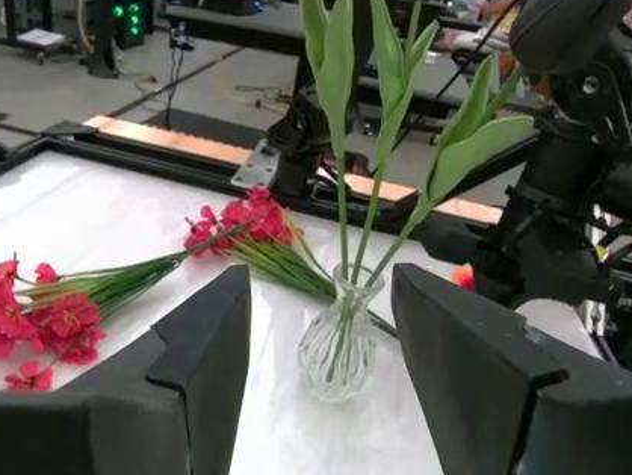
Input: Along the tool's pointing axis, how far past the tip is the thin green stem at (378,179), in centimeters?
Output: roughly 23.3cm
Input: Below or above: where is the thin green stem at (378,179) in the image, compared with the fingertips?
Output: above
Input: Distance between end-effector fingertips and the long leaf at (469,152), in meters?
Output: roughly 0.167m
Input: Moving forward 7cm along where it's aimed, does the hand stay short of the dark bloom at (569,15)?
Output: yes
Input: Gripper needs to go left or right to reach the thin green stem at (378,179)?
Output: right
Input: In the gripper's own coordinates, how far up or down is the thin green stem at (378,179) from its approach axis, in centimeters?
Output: down: 4.3cm
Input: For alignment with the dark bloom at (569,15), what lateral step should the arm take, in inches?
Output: right: 4.1in
